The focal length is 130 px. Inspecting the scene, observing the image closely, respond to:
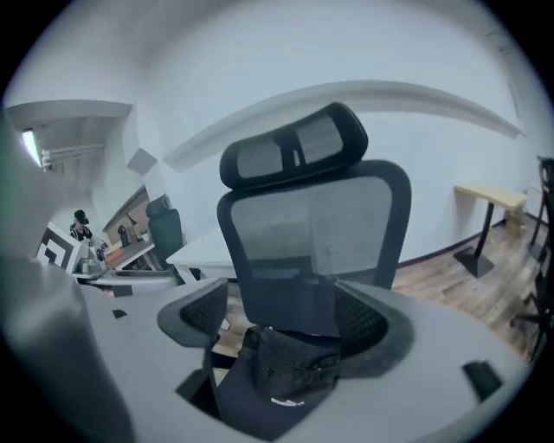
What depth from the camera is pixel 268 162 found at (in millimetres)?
316

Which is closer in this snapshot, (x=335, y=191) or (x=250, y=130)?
(x=335, y=191)

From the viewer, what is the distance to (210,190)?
3.283 feet

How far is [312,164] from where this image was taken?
0.272m

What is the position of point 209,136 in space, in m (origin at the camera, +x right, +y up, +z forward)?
(-0.513, 0.618, 0.813)

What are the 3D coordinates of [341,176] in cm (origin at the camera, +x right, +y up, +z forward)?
(13.8, 9.3, 26.0)

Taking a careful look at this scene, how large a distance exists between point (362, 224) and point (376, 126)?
2.653ft

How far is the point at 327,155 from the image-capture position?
24.9 centimetres

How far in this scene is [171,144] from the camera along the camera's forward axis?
2.590 ft

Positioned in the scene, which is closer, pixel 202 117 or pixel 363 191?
pixel 363 191

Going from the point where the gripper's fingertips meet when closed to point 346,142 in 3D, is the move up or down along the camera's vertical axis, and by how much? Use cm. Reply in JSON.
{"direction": "up", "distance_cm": 20.2}

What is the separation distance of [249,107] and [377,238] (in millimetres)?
893

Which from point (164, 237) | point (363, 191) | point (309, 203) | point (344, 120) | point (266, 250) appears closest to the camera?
point (344, 120)

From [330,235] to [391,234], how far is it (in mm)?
145

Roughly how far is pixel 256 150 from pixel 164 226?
44.33 inches

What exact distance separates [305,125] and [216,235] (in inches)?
30.73

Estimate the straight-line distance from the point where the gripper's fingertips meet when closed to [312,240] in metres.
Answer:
0.238

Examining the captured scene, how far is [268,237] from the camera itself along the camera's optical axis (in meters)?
0.362

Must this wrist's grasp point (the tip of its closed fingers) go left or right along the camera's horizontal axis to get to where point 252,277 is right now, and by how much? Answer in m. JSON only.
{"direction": "left", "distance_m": 0.076}

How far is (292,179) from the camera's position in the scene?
30.1 cm

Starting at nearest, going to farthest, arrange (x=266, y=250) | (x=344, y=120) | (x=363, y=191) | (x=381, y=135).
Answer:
(x=344, y=120) < (x=363, y=191) < (x=266, y=250) < (x=381, y=135)

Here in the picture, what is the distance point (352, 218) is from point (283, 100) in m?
0.796

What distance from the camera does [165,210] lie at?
0.907 m

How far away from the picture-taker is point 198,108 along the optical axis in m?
0.661

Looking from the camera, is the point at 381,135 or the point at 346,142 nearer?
the point at 346,142

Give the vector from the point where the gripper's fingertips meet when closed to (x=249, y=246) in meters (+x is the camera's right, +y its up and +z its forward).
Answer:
(-0.078, -0.029, 0.278)

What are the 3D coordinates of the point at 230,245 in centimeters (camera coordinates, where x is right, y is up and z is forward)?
(-15.0, -8.4, 39.7)
